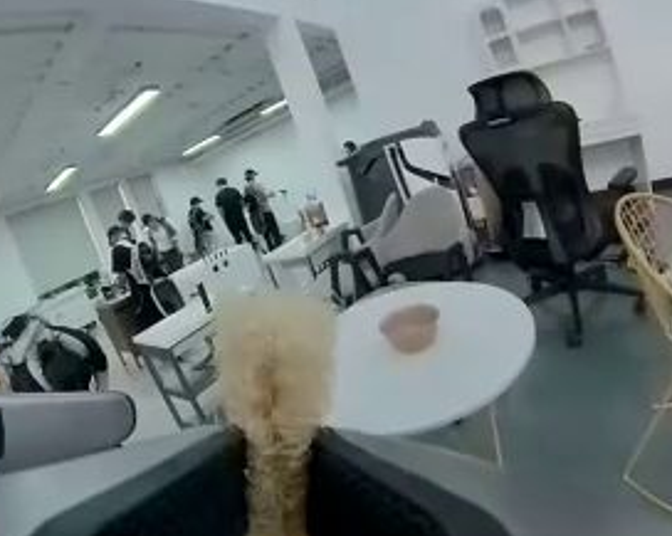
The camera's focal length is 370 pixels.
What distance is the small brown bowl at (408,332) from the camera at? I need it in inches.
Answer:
27.4 in
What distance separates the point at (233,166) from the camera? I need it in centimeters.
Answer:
563.0 cm
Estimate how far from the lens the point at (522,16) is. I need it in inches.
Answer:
101.0 in
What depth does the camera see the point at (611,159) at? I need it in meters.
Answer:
2.693 m
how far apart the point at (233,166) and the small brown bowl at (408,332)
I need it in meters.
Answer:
5.518 m
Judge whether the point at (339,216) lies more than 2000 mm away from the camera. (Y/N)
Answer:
Y
